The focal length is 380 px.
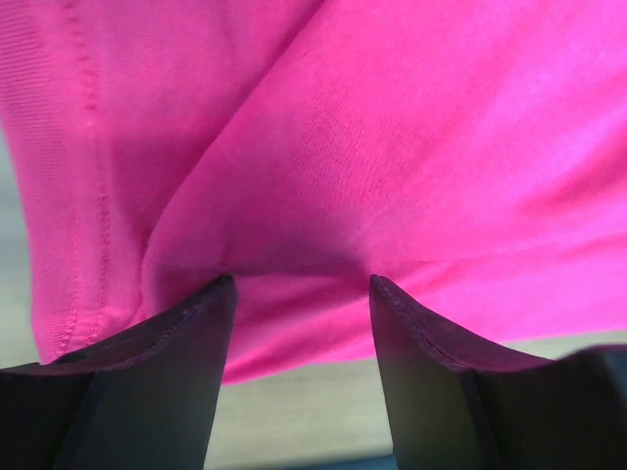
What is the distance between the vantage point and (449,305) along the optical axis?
173 millimetres

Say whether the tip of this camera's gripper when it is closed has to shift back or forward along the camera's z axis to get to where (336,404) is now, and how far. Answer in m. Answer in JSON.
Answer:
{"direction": "forward", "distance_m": 0.078}

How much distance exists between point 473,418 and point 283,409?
0.183 metres

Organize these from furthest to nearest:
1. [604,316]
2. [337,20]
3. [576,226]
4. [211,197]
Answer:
[604,316]
[576,226]
[211,197]
[337,20]

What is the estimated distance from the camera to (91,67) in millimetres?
96

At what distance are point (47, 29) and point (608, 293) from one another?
245 millimetres

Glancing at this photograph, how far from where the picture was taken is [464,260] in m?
0.162

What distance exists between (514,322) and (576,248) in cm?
4.7

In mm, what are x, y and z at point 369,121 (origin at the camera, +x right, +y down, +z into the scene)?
(16, -36, 117)

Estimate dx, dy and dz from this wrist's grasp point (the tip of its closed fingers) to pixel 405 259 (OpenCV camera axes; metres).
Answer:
(0.041, -0.008, 0.003)

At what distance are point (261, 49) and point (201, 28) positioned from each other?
0.016m

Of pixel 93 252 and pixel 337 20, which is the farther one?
pixel 93 252

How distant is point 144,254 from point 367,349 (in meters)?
0.110

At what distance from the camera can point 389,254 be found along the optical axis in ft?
0.491

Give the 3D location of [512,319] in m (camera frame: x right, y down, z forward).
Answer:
(0.098, 0.039, 0.189)

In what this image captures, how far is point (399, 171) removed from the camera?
127mm

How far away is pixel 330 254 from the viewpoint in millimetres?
143

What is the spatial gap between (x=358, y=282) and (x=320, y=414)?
0.117 meters

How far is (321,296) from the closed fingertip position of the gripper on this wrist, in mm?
13

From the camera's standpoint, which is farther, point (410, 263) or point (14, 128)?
point (410, 263)

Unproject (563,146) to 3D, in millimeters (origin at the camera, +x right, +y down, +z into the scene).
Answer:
(85, -32, 131)

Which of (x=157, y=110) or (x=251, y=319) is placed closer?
(x=157, y=110)

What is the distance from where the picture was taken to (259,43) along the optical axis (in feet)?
0.333

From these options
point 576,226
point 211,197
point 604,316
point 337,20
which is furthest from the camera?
point 604,316

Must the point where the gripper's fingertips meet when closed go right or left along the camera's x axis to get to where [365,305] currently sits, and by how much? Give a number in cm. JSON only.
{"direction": "right", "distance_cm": 2.7}

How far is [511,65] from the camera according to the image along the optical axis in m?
0.112

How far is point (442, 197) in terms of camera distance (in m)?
0.135
